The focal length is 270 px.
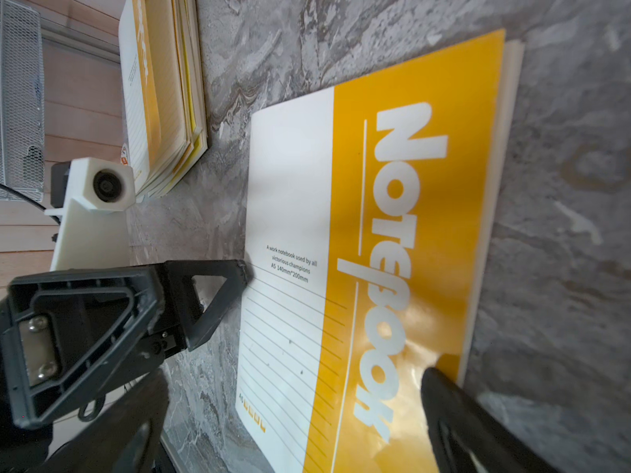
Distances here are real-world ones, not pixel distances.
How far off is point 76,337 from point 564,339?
0.624ft

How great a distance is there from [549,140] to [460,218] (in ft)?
0.096

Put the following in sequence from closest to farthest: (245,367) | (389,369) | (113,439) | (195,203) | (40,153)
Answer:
(113,439) → (389,369) → (245,367) → (195,203) → (40,153)

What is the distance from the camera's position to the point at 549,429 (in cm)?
8.0

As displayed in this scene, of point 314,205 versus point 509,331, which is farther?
point 314,205

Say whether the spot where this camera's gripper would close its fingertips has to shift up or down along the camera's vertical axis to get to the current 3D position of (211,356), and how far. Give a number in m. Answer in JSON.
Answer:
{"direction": "down", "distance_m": 0.056}

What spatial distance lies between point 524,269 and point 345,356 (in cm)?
8.1

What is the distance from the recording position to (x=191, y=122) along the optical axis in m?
0.220

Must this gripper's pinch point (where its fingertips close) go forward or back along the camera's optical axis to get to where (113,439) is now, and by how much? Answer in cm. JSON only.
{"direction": "back", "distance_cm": 3.1}

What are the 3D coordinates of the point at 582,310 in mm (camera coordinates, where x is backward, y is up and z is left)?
(-75, -18, -70)

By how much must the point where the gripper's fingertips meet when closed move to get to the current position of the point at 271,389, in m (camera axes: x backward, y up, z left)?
(-0.081, -0.046, 0.024)

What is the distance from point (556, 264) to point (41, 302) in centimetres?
20.1

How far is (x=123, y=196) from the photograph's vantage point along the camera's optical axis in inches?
6.77

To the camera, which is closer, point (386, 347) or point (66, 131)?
point (386, 347)

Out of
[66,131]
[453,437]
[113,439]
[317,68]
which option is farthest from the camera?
[66,131]

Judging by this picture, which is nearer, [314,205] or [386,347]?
[386,347]

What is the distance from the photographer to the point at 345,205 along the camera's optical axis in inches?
5.05

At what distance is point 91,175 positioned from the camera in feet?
0.515

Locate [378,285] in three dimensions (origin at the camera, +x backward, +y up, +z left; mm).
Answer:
(-117, -20, -27)

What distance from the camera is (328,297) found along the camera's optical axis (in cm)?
13.7

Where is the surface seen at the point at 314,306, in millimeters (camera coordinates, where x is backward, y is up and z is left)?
(-145, -35, 1)

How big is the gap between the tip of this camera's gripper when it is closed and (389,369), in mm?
41

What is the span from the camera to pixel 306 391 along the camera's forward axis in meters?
0.151

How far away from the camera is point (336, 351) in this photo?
0.135 metres

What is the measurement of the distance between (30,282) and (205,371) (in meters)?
0.179

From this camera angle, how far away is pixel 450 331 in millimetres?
97

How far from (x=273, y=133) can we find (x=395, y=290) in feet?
0.380
